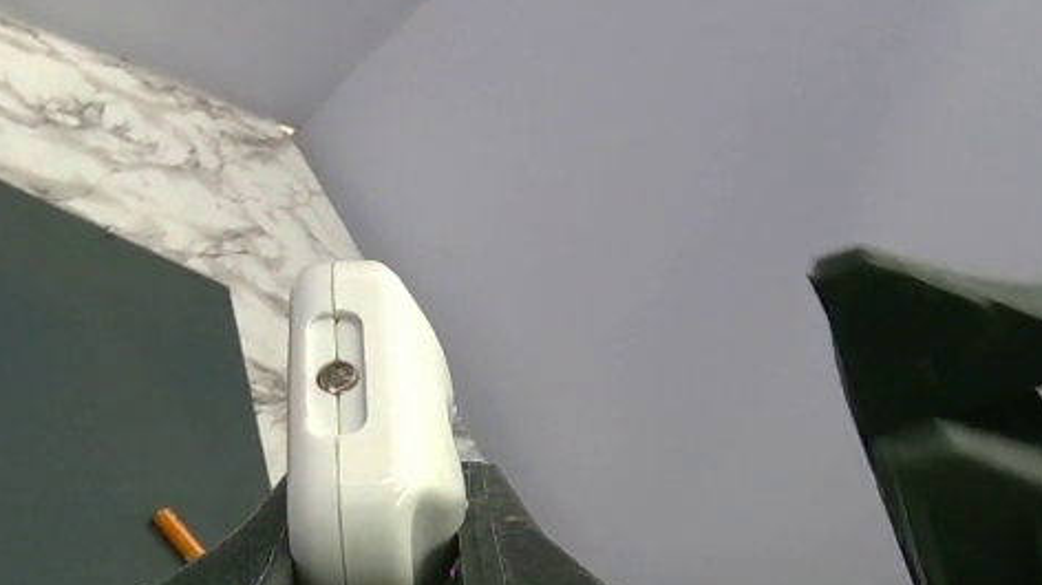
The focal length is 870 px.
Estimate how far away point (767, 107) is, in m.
0.814
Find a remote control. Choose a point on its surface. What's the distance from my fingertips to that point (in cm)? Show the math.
Where the fingertips would meet: pixel (403, 484), depth ≈ 14.9 cm
Remote control: pixel (371, 475), depth ≈ 9.7 cm
Ahead = object depth − fingertip depth = 9.7 − 14.9 = -5.2 cm
Right of the fingertips ≈ -0.1 cm
Down from the fingertips ≈ -0.7 cm
Straight-line distance = √(ahead² + right² + down²) = √((-5.2)² + (-0.1)² + (-0.7)²) = 5.2 cm
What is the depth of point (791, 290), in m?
0.803
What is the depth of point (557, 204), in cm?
91.4
